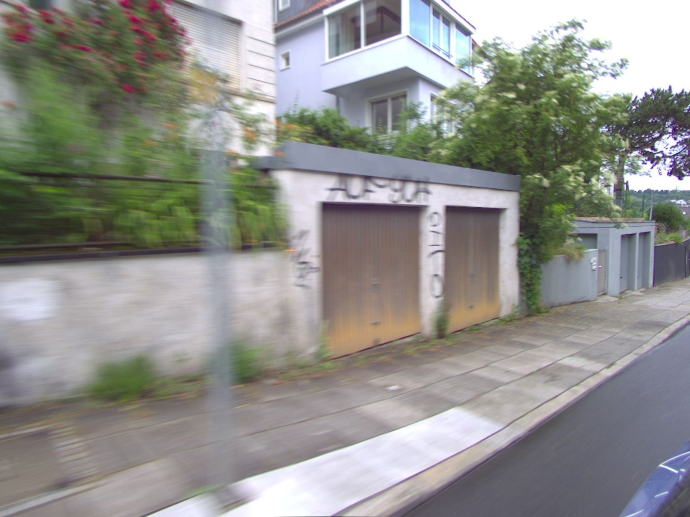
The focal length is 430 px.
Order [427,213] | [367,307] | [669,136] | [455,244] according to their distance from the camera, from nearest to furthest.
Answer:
[367,307]
[427,213]
[455,244]
[669,136]

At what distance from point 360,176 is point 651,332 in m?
6.23

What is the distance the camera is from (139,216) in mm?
3851

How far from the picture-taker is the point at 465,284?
7877 millimetres

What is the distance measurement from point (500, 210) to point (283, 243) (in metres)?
5.51

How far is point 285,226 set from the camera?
5.02 meters

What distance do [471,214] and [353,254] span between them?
124 inches

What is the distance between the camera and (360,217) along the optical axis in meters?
5.87

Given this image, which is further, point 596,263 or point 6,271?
point 596,263

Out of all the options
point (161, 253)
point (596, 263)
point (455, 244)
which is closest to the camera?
point (161, 253)

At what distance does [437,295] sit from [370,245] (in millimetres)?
1731

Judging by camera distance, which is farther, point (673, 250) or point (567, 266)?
point (673, 250)

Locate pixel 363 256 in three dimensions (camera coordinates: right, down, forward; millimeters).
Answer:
(260, -26, 5961)

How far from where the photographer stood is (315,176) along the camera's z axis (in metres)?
5.14

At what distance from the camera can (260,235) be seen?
481 cm

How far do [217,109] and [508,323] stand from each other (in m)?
7.65

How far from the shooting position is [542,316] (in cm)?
920

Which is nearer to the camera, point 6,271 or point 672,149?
point 6,271

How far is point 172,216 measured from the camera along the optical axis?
4298 millimetres

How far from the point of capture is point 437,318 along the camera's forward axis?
704 cm

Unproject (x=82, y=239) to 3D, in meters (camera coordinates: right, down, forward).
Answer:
(-2.34, -0.16, 3.73)

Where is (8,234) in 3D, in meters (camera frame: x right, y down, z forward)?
(-2.70, -0.19, 3.33)

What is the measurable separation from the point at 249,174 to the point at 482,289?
536 centimetres
